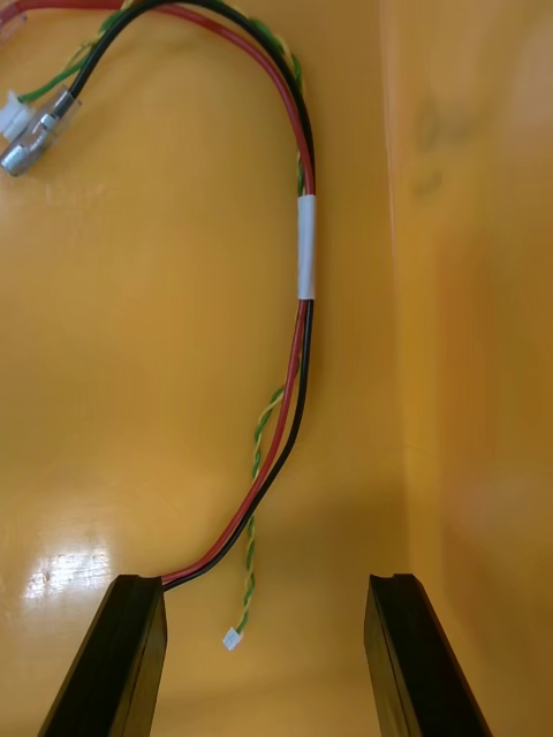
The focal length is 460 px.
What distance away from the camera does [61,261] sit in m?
0.108

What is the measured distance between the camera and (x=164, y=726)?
6.02 inches

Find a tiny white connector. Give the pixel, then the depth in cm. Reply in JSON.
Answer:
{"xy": [234, 636], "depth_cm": 14.4}

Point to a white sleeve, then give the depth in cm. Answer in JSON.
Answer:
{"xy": [304, 248], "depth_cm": 10.6}

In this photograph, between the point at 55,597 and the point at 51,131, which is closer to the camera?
the point at 51,131

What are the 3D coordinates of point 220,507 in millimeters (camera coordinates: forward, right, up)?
(130, -13, -40)

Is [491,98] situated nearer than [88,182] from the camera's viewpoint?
Yes

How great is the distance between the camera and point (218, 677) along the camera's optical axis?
0.487ft

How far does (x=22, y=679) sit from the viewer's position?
0.143 m

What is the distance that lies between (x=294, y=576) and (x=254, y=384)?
0.209ft

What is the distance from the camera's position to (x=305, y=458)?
12.8 centimetres

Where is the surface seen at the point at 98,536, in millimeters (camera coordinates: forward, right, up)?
(130, -48, -48)

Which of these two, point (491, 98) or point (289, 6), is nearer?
point (491, 98)

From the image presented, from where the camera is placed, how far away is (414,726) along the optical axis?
0.228 ft

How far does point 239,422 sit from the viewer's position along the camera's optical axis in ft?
0.404

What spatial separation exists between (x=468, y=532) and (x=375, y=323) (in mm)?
55

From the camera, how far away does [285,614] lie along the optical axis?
0.469 ft

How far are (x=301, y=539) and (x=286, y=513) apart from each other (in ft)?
0.034

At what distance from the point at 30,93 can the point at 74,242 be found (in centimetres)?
3.2
